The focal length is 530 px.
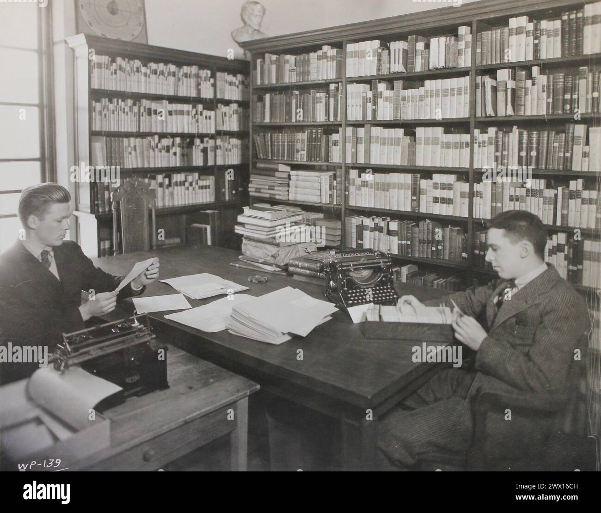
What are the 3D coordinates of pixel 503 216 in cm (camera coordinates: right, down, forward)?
(68, -13, 178)

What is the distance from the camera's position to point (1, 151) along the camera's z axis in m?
3.79

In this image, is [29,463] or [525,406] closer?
[29,463]

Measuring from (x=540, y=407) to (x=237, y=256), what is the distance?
6.36 feet

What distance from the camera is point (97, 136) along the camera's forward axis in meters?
4.02

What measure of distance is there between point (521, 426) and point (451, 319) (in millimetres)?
393

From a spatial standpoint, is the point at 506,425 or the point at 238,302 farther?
the point at 238,302

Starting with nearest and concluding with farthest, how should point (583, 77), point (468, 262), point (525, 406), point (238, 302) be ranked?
point (525, 406), point (238, 302), point (583, 77), point (468, 262)

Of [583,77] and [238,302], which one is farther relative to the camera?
[583,77]

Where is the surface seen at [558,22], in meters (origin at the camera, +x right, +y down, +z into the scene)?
(1.46, -1.32, 3.00)

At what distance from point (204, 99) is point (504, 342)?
12.3 feet

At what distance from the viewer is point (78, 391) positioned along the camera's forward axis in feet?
4.49

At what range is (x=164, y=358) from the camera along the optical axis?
59.7 inches

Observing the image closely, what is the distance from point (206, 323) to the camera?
1.97 m

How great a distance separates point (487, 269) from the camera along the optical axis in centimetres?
343

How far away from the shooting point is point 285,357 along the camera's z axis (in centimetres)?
167

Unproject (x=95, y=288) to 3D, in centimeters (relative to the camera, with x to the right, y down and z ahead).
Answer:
(-91, 14, 236)

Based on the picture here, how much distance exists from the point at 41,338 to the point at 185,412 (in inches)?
30.8

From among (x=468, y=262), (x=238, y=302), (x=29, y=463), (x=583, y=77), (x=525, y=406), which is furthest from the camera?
(x=468, y=262)

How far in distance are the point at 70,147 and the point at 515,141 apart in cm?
316

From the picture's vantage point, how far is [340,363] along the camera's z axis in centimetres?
162

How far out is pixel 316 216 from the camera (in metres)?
4.40

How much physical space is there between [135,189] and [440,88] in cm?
221
